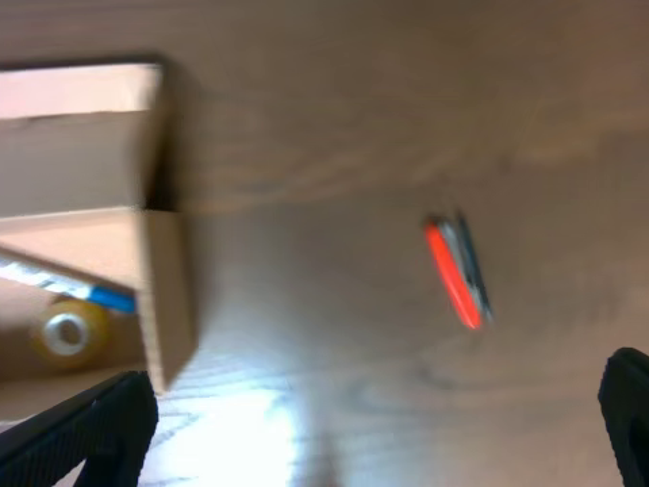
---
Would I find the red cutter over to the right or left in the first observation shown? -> right
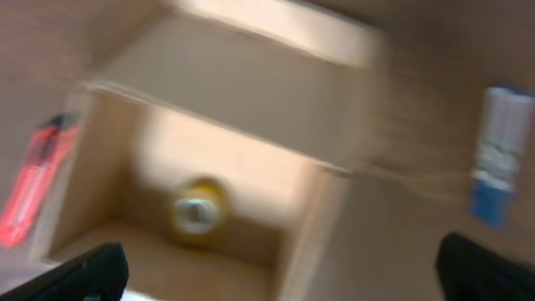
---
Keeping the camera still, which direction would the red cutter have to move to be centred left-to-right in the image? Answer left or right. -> right
